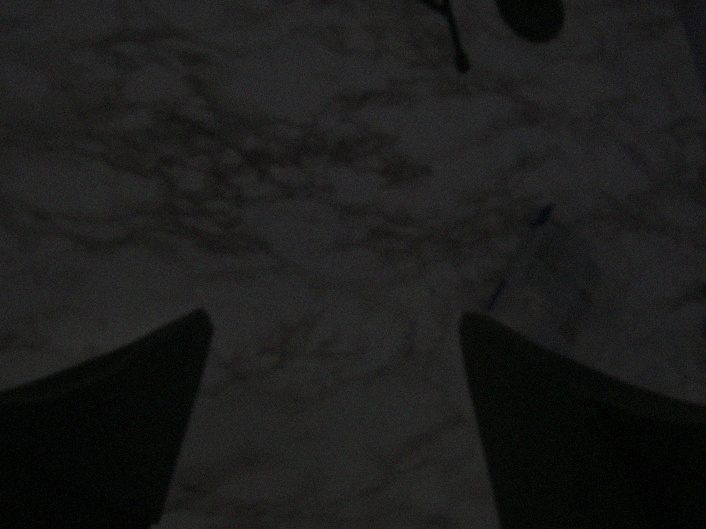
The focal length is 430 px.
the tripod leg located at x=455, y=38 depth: 20 inches.
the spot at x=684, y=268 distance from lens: 24 inches.
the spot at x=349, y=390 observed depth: 16 inches.
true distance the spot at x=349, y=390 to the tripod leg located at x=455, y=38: 17 inches.
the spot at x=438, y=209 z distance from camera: 19 inches.
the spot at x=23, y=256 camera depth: 13 inches.
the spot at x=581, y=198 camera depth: 22 inches.
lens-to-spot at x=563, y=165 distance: 22 inches.
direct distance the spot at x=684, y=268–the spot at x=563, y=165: 9 inches.
